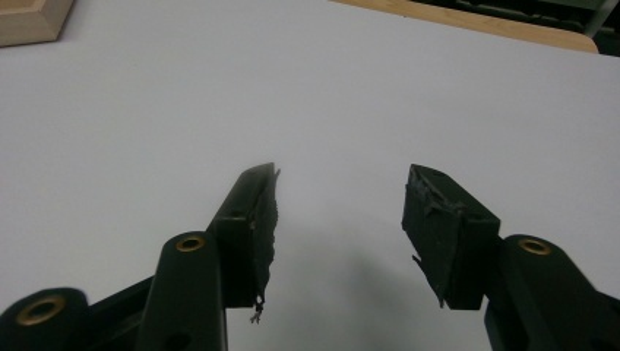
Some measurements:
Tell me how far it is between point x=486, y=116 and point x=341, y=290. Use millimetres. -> As the crow flies, point x=486, y=116 to point x=341, y=290 is 177 millimetres.
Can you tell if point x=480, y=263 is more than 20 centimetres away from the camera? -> no
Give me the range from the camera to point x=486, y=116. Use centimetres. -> Point x=486, y=116 appears at a camera distance of 23.8 centimetres.
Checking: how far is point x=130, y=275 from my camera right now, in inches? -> Point x=130, y=275 lies at roughly 6.2 inches from the camera.
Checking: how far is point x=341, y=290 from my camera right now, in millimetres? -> From where the picture was taken, point x=341, y=290 is about 153 millimetres away.
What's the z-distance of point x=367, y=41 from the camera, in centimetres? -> From the viewpoint of this photo, point x=367, y=41 is 30.7 centimetres away.
